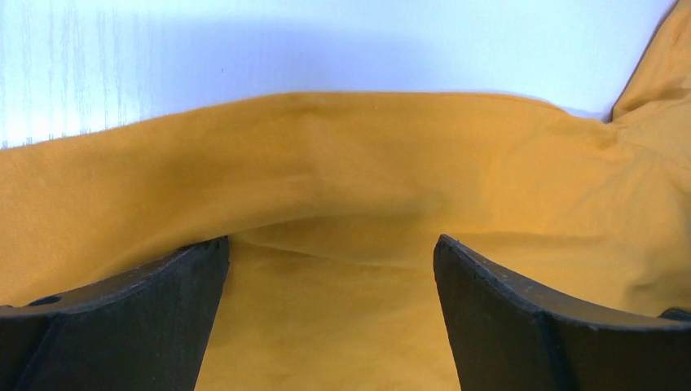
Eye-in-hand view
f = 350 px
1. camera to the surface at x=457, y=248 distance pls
I'd say 122 millimetres.
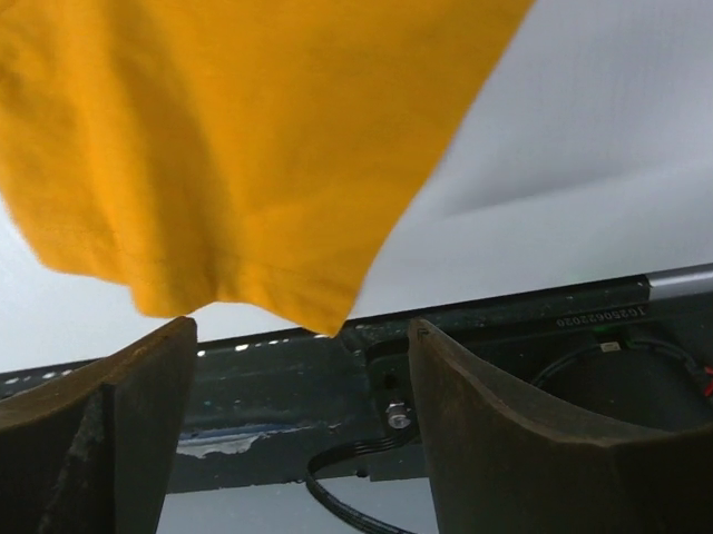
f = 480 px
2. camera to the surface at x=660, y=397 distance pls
I'd say 179 millimetres.
